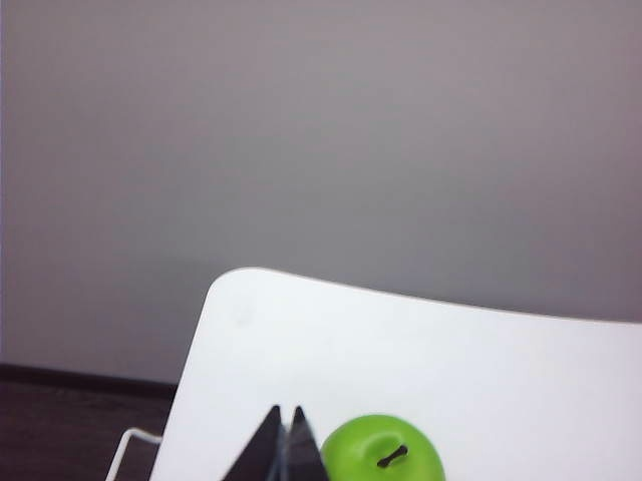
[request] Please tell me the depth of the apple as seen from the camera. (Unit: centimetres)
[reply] 26.6 centimetres
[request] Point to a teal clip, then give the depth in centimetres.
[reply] No teal clip in view
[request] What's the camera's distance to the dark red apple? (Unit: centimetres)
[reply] Not in view
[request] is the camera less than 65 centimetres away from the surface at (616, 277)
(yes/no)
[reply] No
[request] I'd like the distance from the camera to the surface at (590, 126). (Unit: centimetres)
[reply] 75.4 centimetres
